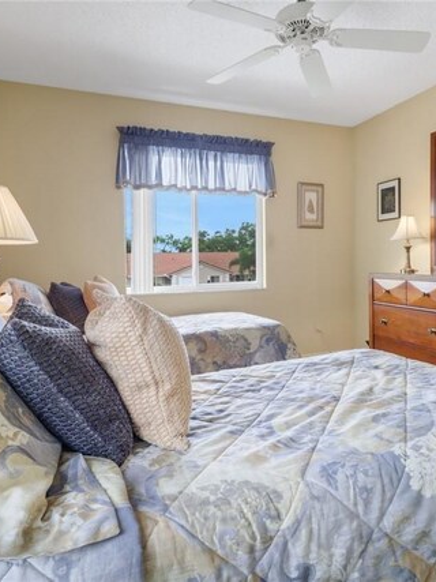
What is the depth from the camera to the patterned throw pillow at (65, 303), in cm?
249.6
